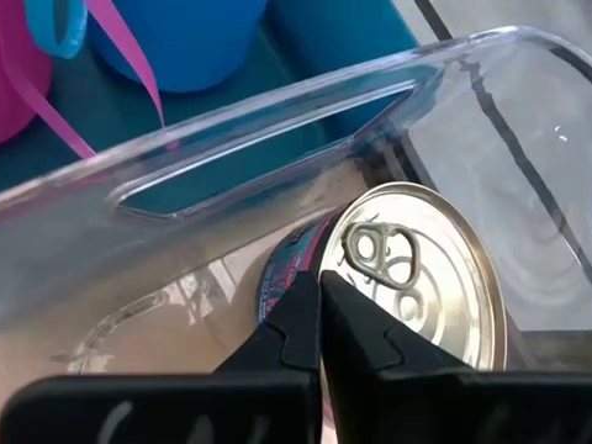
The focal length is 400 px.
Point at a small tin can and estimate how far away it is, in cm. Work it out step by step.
Position in the image: (398, 242)
Opposite edges: (284, 240), (499, 288)
Span in the image = √((499 - 284)² + (288 - 240)²) = 220 px
Physical span ≈ 7.6 cm
Distance = focal length · physical span / span in the image = 400 · 7.6 / 220 = 13.8 cm
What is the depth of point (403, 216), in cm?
13.4
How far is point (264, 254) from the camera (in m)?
0.17
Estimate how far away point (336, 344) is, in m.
0.08
